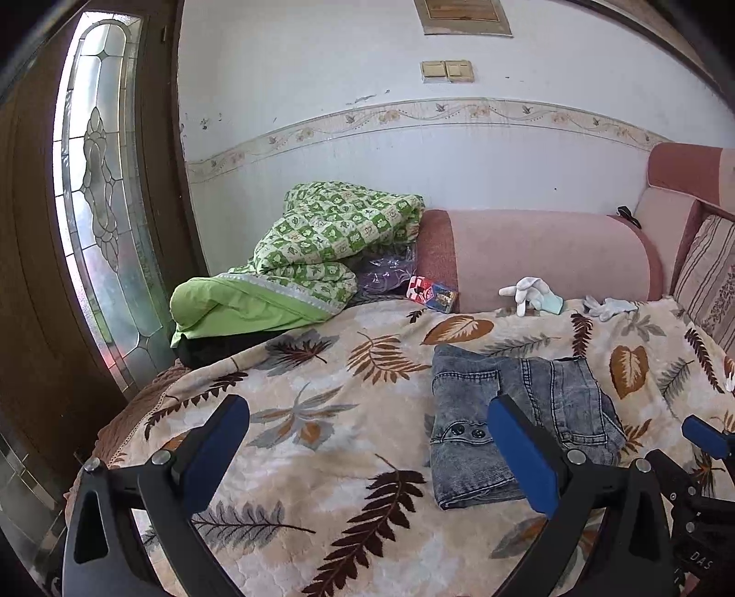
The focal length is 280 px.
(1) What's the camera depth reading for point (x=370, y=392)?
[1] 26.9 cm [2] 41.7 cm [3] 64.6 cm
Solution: 2
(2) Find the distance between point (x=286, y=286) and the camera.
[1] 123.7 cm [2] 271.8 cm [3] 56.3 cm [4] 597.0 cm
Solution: 3
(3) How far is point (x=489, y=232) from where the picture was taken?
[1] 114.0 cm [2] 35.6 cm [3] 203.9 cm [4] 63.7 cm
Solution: 4
